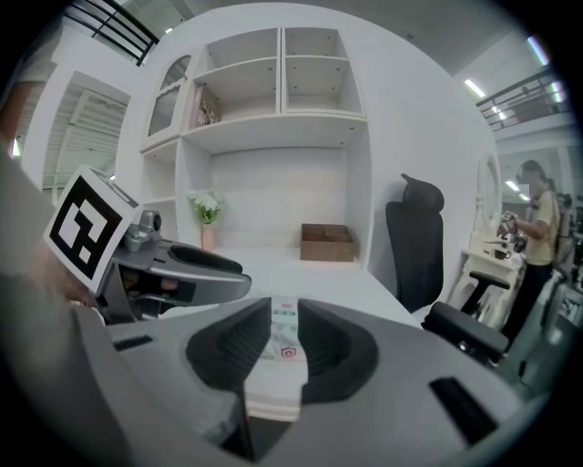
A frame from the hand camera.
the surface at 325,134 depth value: 18.4 inches
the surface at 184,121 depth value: 15.3 inches
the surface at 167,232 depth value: 24.8 inches
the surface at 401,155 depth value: 21.9 inches
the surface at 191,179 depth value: 19.9 inches
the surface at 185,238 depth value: 19.6 inches
